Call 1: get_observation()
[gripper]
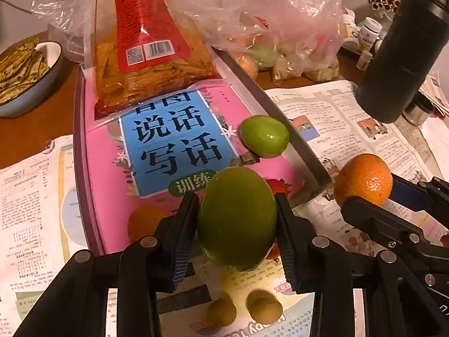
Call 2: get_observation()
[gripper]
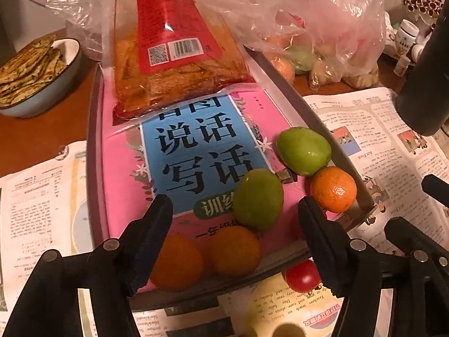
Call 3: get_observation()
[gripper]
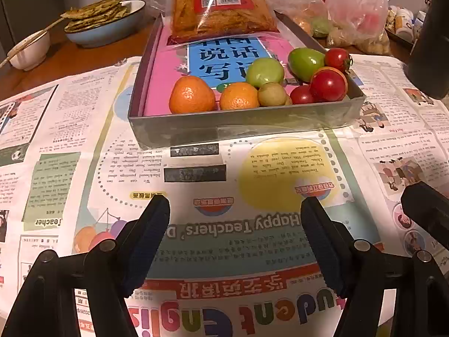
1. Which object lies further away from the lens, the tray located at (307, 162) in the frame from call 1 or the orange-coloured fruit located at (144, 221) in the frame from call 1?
The tray
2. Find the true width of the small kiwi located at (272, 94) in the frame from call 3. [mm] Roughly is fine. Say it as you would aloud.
Twenty-five millimetres
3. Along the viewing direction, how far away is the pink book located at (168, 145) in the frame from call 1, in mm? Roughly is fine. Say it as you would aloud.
Two hundred forty-two millimetres
